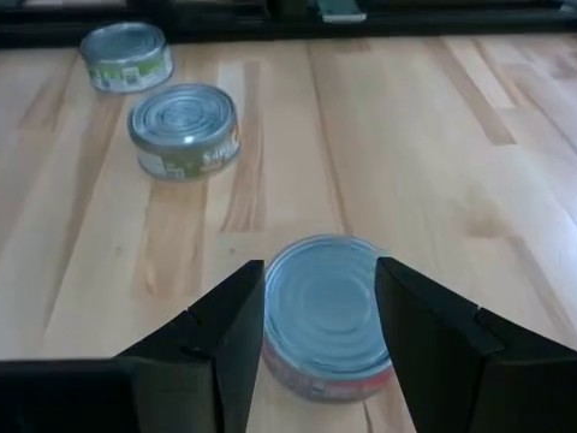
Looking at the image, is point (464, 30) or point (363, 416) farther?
point (464, 30)

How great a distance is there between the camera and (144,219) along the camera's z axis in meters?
0.279

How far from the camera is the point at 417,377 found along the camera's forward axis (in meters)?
0.081

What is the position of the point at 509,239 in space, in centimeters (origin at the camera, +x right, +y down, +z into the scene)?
(15.2, 1.6, 26.8)

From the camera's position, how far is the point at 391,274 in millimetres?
94

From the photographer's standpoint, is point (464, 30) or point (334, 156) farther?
point (464, 30)

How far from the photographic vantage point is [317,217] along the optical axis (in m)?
0.281

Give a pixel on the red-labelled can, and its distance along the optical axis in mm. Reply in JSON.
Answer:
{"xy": [326, 310], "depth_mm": 200}

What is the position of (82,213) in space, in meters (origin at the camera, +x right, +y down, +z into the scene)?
(-0.149, -0.002, 0.283)

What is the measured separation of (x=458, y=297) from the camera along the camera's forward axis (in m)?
0.080

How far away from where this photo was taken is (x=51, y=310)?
23.3cm

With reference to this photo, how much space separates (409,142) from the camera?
335mm

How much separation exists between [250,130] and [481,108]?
21.9cm

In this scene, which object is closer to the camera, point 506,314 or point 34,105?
point 506,314

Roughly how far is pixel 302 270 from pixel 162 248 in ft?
0.341

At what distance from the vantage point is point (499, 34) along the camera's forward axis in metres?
0.469

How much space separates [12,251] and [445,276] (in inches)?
11.23

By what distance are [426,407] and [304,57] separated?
0.413 m
